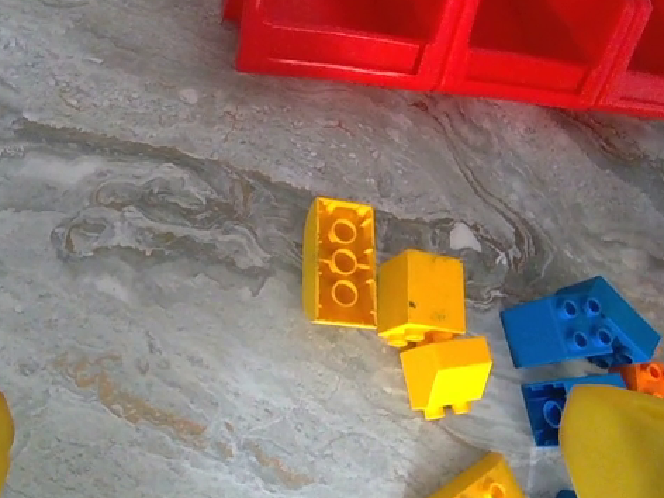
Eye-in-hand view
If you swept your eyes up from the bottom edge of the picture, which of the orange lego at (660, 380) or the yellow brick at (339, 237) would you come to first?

The orange lego

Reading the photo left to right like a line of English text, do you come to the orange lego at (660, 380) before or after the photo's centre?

After

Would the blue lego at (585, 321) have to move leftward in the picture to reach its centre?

Yes

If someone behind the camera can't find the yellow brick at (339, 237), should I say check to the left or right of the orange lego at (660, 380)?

Left

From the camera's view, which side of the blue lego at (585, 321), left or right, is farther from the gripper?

Right

